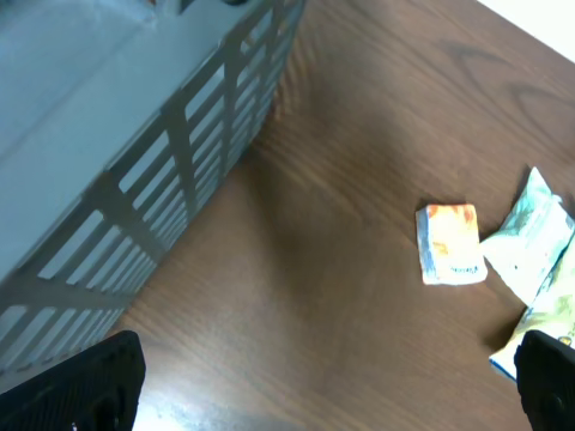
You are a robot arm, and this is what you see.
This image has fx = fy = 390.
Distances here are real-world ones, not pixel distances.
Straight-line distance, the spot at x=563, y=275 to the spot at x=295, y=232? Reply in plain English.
I'd say 25.7 cm.
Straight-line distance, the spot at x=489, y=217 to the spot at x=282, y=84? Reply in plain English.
I'd say 25.9 cm.
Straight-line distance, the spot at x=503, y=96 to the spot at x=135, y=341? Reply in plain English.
I'd say 48.5 cm.
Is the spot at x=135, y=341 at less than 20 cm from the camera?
Yes.
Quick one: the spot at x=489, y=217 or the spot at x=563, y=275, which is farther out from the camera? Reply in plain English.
The spot at x=489, y=217, by depth.
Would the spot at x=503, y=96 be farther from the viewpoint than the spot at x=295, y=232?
Yes.
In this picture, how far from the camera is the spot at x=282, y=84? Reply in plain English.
I'd say 40.7 cm.
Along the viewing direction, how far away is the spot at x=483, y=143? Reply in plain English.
Estimated at 41.9 cm.
